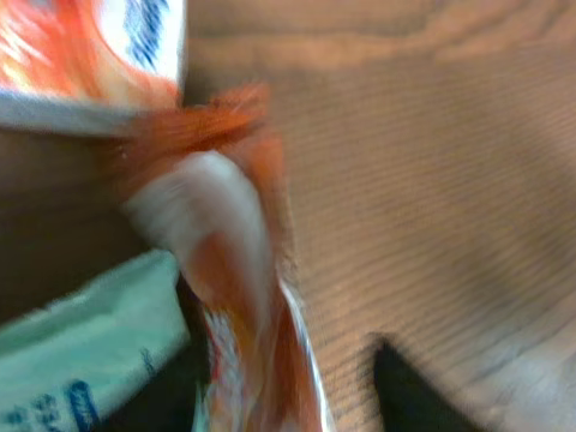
### lateral delta fingertips to the teal pack
a: 2.0 inches to the right b: 2.0 inches to the left
b: 2.0 inches to the left

